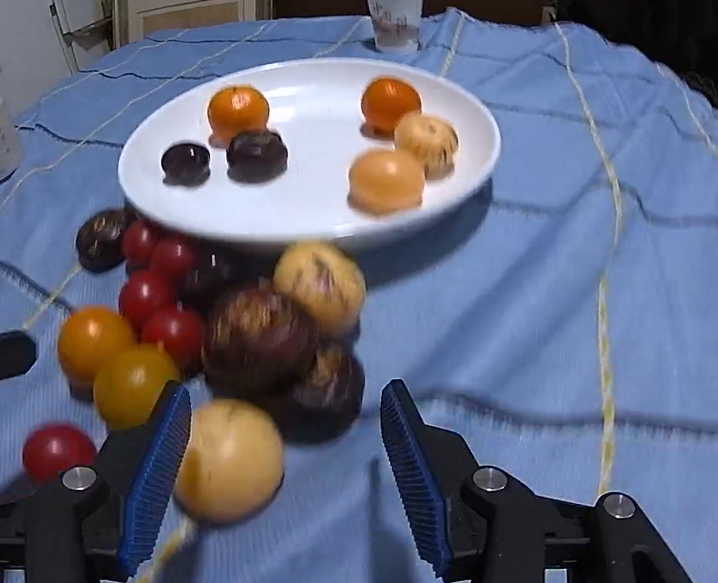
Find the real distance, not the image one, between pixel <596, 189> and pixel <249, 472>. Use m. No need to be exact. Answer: 0.25 m.
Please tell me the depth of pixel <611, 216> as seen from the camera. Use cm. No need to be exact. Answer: 24 cm.
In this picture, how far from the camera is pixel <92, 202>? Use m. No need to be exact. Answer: 0.30 m.
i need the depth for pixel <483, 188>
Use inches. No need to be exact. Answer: 12 in.
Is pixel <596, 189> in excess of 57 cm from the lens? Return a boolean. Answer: False
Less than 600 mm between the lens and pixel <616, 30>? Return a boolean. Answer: False
